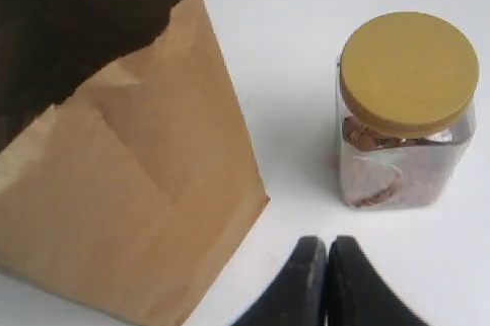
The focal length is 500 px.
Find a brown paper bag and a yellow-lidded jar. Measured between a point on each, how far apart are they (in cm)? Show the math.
Brown paper bag: at (130, 189), depth ≈ 25.6 cm
Yellow-lidded jar: at (407, 77), depth ≈ 33.2 cm
Gap across the image ≈ 17.0 cm
Depth gap = 33.2 - 25.6 = 7.6 cm
Straight-line distance = sqrt(gap across the image^2 + depth gap^2) = sqrt(17.0^2 + 7.6^2) = 18.6 cm
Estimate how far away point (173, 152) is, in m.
0.27
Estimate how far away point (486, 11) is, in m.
0.56
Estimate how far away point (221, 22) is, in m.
0.56
